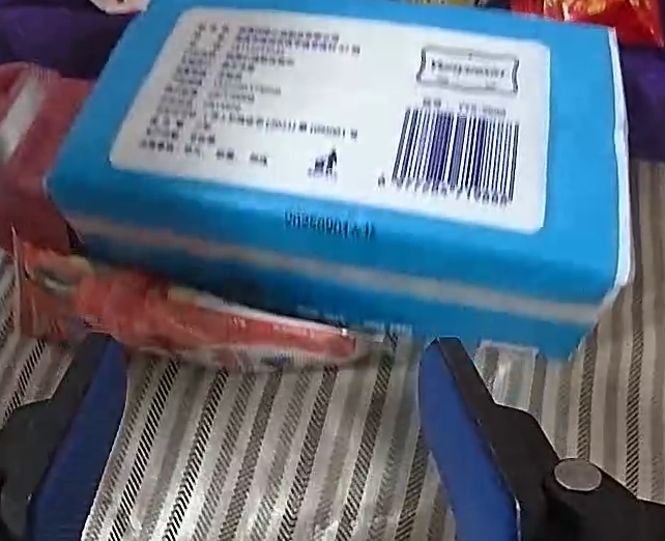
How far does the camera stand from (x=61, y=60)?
8.99 inches

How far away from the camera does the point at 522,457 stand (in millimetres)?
85

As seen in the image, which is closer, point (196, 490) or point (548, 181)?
point (548, 181)

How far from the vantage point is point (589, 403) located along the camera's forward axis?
0.592 feet

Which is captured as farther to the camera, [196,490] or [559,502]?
[196,490]

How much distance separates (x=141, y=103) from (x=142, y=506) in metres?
0.12

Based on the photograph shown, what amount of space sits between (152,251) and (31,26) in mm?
126

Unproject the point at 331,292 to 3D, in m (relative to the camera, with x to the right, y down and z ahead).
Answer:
(0.000, 0.006, 0.177)

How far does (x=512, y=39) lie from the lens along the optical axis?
17.0 centimetres

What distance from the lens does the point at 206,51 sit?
177 mm

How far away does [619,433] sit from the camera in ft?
0.57

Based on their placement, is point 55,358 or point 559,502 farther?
point 55,358

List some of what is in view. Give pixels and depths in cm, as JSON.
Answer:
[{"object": "blue box", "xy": [342, 145], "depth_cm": 15.8}]

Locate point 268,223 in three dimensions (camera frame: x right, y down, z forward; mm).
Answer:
(-15, -11, 155)

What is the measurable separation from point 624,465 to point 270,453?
103 mm

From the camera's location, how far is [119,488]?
17.5 centimetres

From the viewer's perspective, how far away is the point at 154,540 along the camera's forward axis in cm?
16.8

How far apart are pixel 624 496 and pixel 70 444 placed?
0.08 metres
